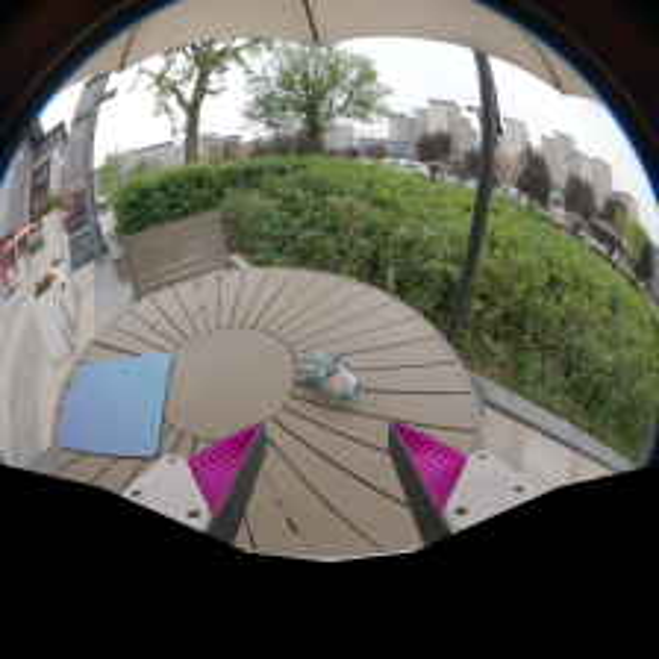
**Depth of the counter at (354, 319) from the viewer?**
51.1cm, roughly.

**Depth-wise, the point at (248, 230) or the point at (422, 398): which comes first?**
Should be the point at (422, 398).

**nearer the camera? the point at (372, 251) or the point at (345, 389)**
That's the point at (345, 389).

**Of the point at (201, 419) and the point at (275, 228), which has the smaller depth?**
the point at (201, 419)

